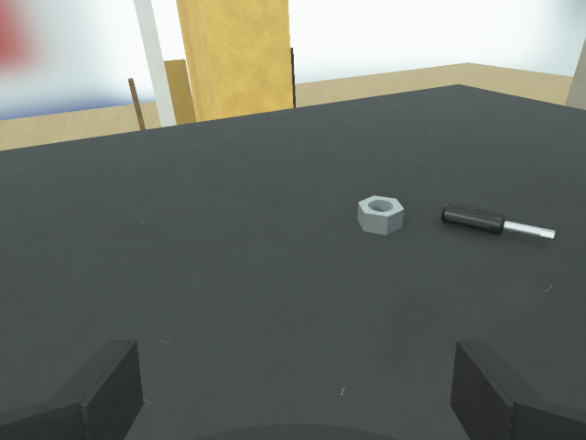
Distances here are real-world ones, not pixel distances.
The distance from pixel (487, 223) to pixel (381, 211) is 10 centimeters.
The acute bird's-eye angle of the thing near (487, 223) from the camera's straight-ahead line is 56°.
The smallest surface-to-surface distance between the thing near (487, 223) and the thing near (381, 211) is 4 centimeters.
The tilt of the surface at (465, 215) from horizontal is 53°.
